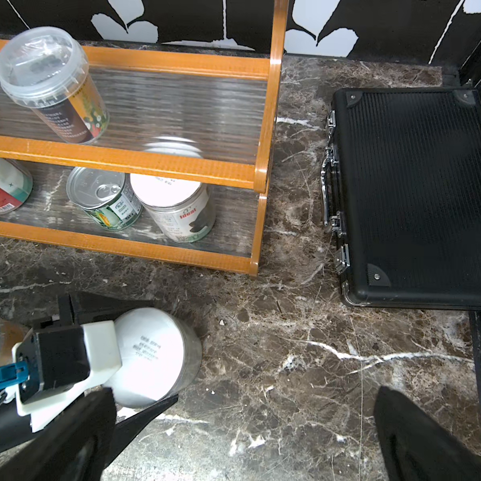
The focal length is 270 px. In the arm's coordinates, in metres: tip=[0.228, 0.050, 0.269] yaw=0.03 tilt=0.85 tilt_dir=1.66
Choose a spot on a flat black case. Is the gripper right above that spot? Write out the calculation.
Flat black case: pixel (422, 197)
Spot straight below the gripper: (255, 374)
Offset right in the picture ≈ 0.213 m
Offset up in the picture ≈ 0.195 m
Picture right, in the arm's axes = (cos(yaw), sin(yaw)) = (cos(0.03), sin(0.03)) = (1.000, 0.030)
Picture up, in the arm's axes = (-sin(yaw), cos(yaw)) = (-0.030, 1.000)
Move = offset right × picture right + offset up × picture up = 0.213 × (1.000, 0.030) + 0.195 × (-0.030, 1.000) = (0.207, 0.201) m
Target = tip + move = (0.228, 0.050) + (0.207, 0.201) = (0.435, 0.251) m
Length of the move = √(0.207² + 0.201²) = 0.289 m
Lined up (within 0.02 m)? 0.289 ≥ 0.02, so no
